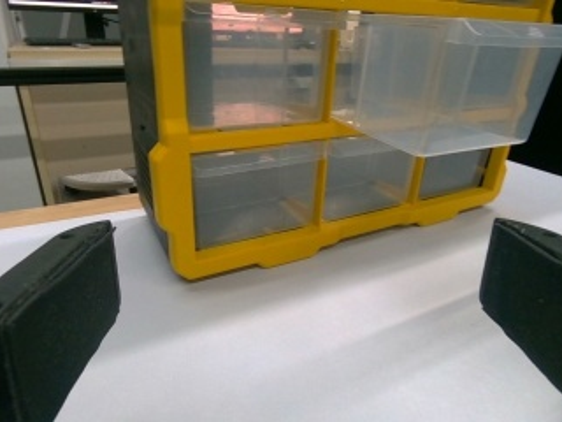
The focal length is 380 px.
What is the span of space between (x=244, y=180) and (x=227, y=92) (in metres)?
0.069

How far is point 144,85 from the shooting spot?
0.267m

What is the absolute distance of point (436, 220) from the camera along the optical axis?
0.426 meters

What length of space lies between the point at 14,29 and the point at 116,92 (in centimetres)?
43.3

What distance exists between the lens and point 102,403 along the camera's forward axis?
200 millimetres

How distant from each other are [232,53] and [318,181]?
0.131 metres

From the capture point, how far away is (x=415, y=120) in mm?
247

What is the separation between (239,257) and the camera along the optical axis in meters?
0.310

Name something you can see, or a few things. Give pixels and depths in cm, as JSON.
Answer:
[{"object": "open drawer", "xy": [446, 80], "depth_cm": 22.8}]

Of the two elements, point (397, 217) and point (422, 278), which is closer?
point (422, 278)

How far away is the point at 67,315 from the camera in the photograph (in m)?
0.069

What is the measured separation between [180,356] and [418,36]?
0.245m

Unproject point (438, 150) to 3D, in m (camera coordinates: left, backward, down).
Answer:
(-0.101, -0.251, -0.039)

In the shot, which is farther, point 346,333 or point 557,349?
point 346,333

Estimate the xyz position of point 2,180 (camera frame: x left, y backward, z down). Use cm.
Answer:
(89.3, -115.8, -9.9)

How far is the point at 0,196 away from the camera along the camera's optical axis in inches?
46.14

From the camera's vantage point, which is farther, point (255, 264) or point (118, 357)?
point (255, 264)

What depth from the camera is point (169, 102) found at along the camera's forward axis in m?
0.239
